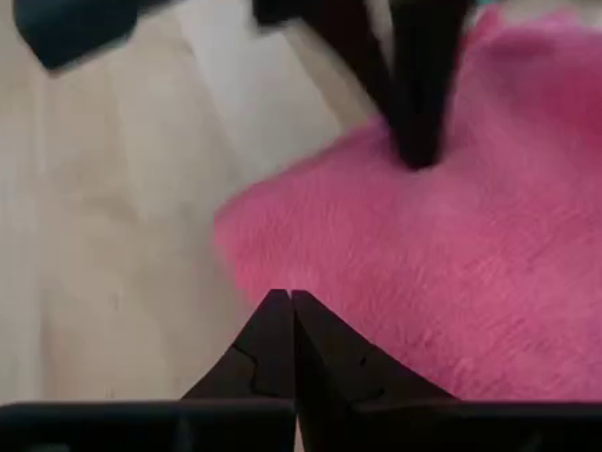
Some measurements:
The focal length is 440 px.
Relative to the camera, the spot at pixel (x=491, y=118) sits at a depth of 17 centimetres.
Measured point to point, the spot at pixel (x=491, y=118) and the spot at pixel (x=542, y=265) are 6 centimetres apart.
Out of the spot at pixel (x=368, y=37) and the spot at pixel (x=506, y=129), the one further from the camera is the spot at pixel (x=506, y=129).
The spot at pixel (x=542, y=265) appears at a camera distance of 14 centimetres.
